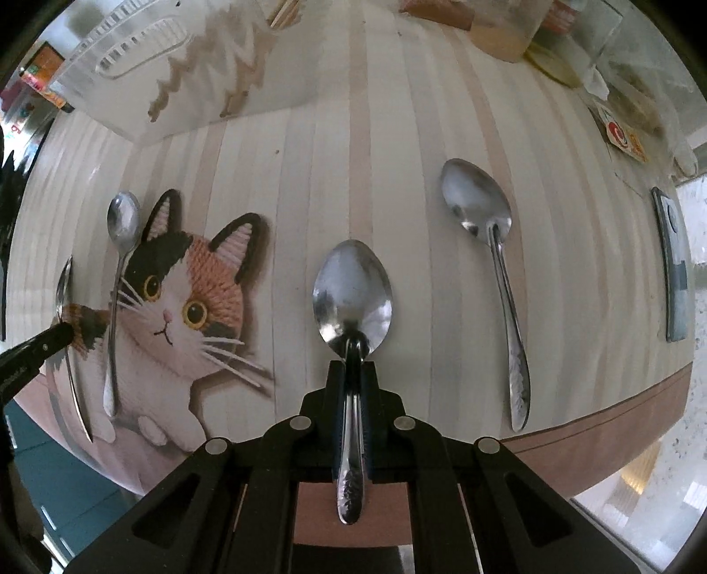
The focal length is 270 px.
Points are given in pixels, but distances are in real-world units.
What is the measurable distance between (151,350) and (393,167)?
0.173m

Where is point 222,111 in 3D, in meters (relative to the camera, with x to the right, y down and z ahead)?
(-0.088, -0.129, 0.138)

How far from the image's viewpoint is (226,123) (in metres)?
0.138

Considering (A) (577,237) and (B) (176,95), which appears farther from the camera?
(A) (577,237)

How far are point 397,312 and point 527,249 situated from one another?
0.274ft

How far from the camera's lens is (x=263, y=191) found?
13.3cm

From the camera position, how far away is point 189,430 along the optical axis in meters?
0.126

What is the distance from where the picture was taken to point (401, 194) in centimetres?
13.1

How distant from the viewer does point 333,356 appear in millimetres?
127

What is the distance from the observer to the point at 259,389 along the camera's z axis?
0.127m

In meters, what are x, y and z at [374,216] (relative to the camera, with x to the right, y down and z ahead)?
(0.012, -0.041, 0.131)

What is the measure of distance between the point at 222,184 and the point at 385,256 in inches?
3.98

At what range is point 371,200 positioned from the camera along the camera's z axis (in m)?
0.131

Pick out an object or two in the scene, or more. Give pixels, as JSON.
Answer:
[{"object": "clear plastic utensil tray", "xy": [176, 74]}]

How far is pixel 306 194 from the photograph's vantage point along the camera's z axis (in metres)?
0.132

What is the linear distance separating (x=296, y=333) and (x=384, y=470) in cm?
8.0
